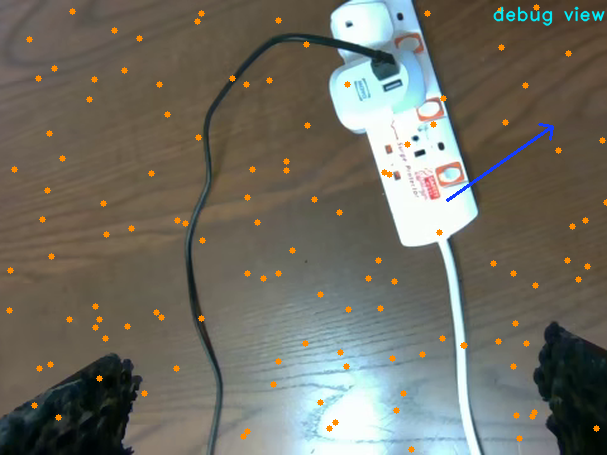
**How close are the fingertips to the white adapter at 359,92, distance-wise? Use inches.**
9.7

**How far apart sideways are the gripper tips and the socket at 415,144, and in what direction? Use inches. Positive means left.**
-3.0

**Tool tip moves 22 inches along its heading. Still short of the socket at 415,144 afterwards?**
no

